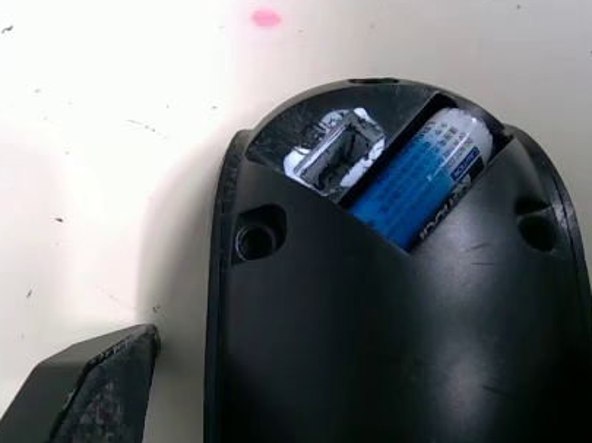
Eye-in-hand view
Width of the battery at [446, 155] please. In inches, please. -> 0.5 in
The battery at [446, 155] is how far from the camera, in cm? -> 9.3 cm
